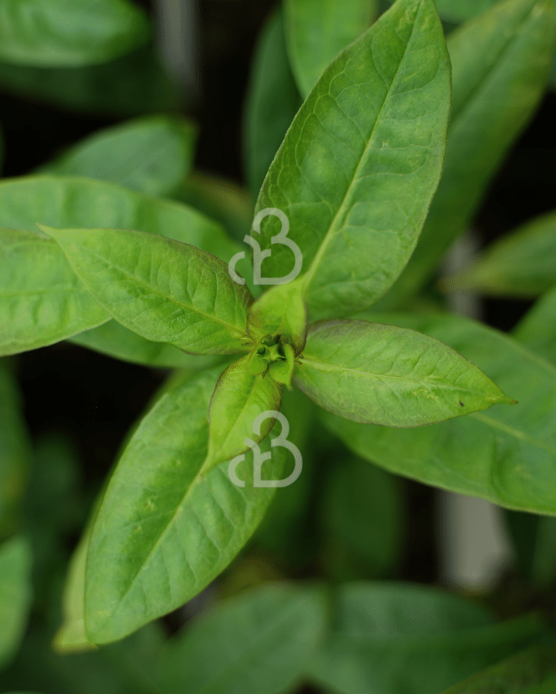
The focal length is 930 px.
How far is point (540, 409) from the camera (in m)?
0.235
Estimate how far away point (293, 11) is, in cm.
28.3
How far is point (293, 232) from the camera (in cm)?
22.7
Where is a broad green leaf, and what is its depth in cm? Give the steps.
Position in the image: (168, 517)
Edge pixels: (106, 641), (217, 368)
Size in pixels = √((217 - 106)² + (641 - 368)²) = 295 px
Physical size ≈ 6.8 cm
Depth = focal length · physical size / size in pixels = 930 · 6.8 / 295 = 21.4 cm
